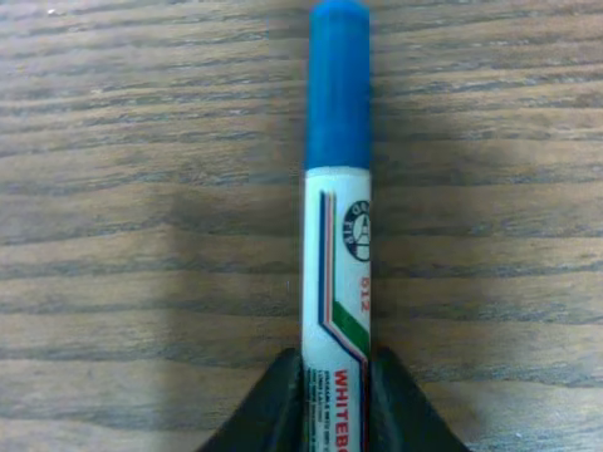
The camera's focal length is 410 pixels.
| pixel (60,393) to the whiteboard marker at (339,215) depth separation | 21 mm |
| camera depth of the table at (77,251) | 109 mm |
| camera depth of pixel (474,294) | 96 mm |
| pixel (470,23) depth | 101 mm |
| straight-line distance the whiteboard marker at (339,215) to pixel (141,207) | 54 mm |
